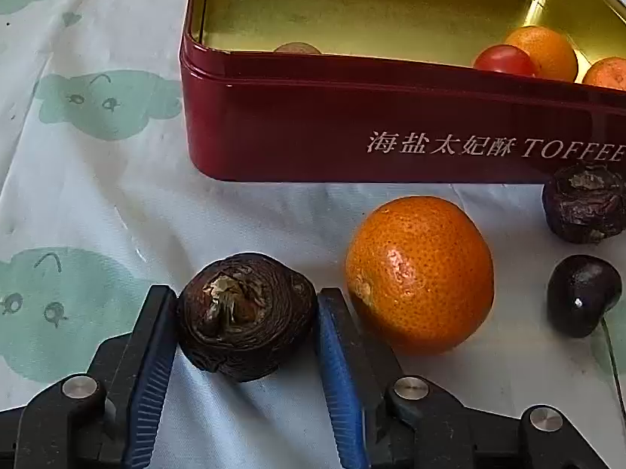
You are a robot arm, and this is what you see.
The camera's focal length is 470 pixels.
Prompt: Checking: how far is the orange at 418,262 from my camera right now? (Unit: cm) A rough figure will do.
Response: 10 centimeters.

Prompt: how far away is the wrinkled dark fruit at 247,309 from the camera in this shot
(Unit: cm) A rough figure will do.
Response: 11 centimeters.

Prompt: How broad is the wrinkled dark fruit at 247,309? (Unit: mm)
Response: 31 millimeters.

